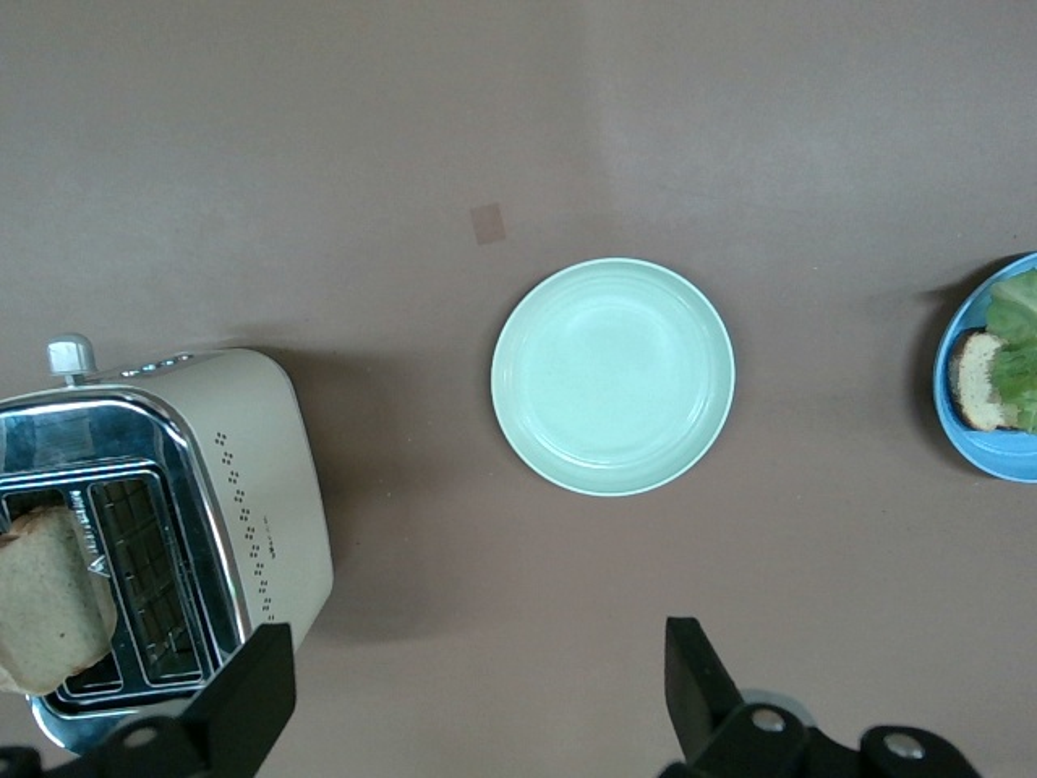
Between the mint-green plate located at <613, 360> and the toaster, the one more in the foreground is the toaster.
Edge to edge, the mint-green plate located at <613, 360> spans 199 mm.
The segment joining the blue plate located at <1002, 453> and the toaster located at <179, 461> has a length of 640 mm.
